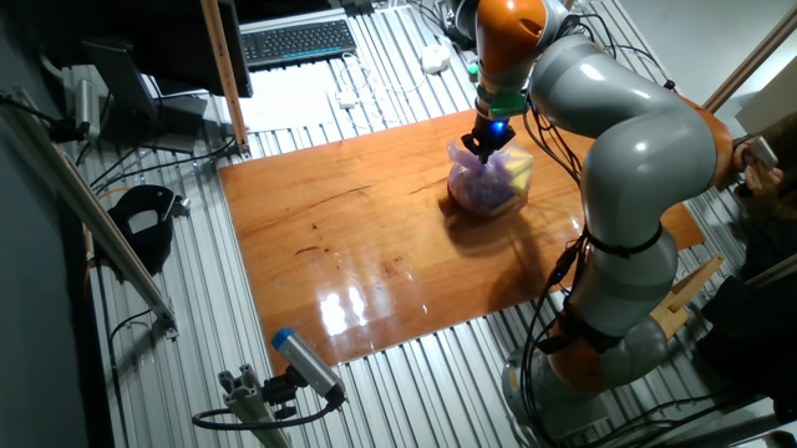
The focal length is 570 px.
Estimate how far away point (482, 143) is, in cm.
128.9
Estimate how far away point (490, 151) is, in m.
1.318
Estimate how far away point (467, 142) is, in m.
1.260
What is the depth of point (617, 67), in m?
0.860
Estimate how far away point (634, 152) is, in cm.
74.2
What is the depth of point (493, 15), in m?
0.988
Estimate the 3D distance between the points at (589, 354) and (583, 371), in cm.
3.7
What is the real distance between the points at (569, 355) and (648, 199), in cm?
32.5
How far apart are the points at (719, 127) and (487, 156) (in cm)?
60.2
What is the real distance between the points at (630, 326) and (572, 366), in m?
0.120
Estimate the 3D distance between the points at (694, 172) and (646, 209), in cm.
7.6
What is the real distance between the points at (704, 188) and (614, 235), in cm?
13.3
